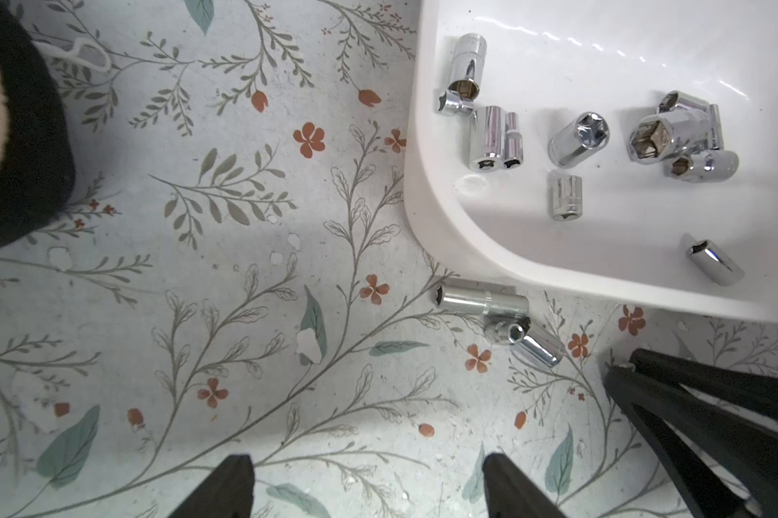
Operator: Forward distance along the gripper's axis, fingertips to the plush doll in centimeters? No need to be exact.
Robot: 4
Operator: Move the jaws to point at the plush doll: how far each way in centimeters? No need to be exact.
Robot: left: 11, up: 7
